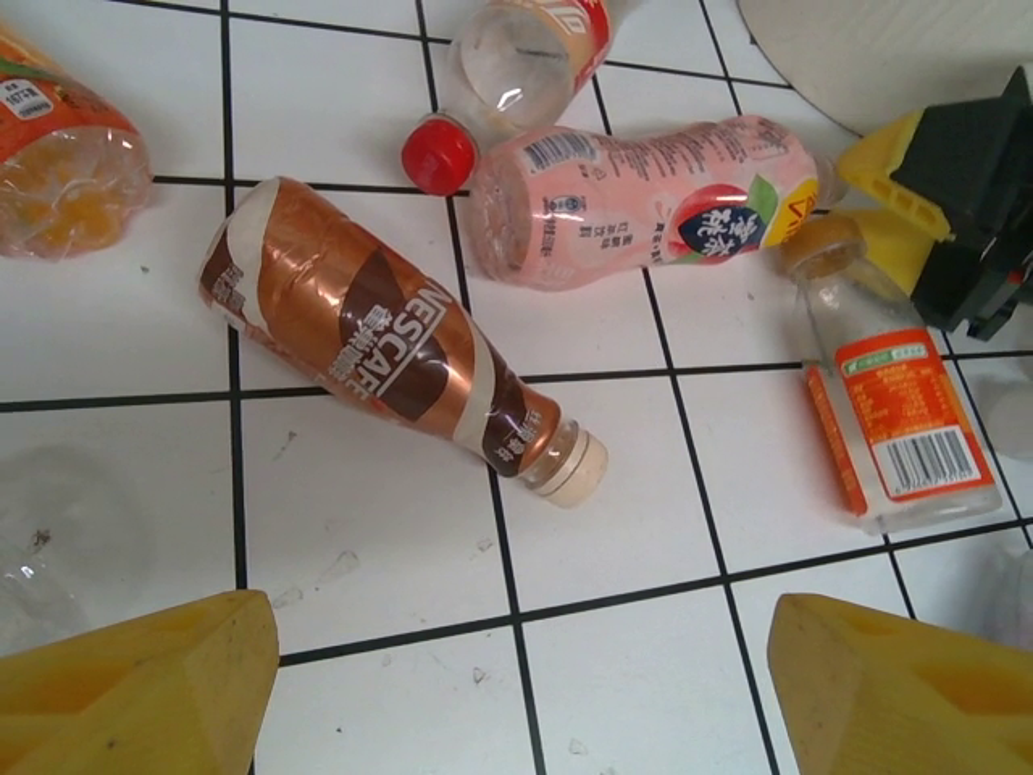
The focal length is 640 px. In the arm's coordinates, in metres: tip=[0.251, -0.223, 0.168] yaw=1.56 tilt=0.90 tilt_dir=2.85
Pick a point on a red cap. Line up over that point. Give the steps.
Red cap: pixel (439, 155)
Spot straight below the gripper: (376, 643)
Error right in the image: about 0.007 m
Error up in the image: about 0.198 m
Image right, in the arm's axes = (cos(yaw), sin(yaw)) = (cos(1.56), sin(1.56)) = (0.011, 1.000)
Image up, in the arm's axes = (-sin(yaw), cos(yaw)) = (-1.000, 0.011)
Move = error right * image right + error up * image up = 0.007 * (0.011, 1.000) + 0.198 * (-1.000, 0.011) = (-0.198, 0.009) m
Target = tip + move = (0.251, -0.223) + (-0.198, 0.009) = (0.053, -0.214) m
Length of the move = sqrt((-0.198)^2 + 0.009^2) = 0.198 m
Lined up before moving (within 0.02 m)? 0.198 >= 0.02, so no
